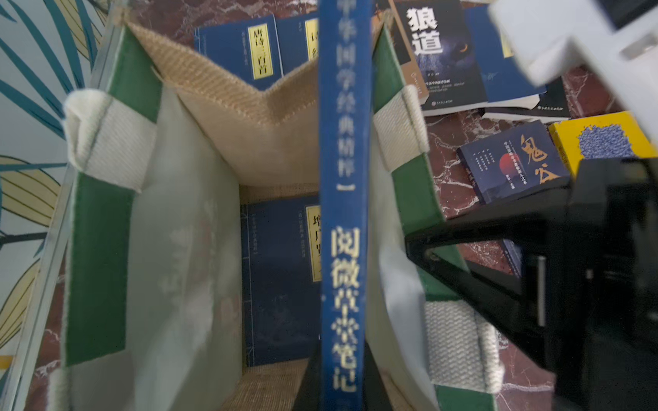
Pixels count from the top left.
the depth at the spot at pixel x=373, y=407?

About 6.4 cm.

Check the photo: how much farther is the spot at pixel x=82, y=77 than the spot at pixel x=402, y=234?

About 27.4 cm.

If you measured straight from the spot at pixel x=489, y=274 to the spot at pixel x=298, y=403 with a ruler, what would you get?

About 11.4 cm.

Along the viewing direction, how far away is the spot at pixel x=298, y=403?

About 6.6 cm.

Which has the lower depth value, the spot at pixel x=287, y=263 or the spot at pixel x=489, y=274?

The spot at pixel x=489, y=274.

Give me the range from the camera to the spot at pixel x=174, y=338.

About 18.5 cm.

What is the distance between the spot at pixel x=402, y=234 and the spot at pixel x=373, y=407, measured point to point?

About 11.0 cm.

